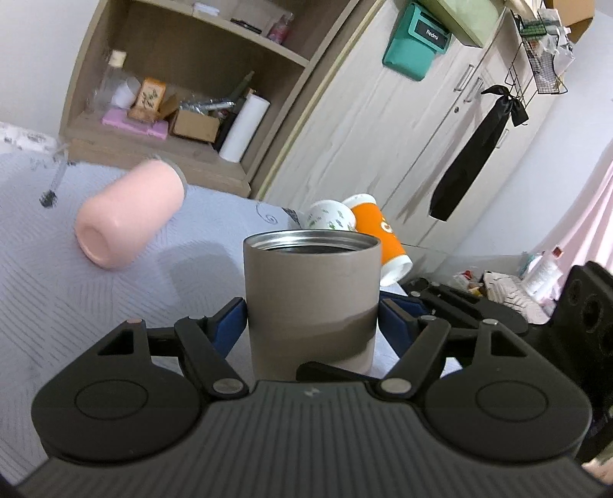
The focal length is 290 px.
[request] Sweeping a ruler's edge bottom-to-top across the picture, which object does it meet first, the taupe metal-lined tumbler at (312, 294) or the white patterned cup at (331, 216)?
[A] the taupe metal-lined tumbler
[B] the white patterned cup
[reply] [A] the taupe metal-lined tumbler
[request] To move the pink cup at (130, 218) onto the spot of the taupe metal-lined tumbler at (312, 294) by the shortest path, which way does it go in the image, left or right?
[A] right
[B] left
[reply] [A] right
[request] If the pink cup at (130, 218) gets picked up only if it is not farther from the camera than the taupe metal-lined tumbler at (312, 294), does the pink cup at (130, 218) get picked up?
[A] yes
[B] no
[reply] [B] no
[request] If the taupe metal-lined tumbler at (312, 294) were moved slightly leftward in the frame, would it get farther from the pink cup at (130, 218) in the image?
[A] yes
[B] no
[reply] [B] no
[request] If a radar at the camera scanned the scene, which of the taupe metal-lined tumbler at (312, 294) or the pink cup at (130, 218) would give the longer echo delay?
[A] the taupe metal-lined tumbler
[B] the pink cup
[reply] [B] the pink cup
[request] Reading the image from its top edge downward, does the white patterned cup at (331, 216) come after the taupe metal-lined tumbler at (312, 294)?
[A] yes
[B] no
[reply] [B] no
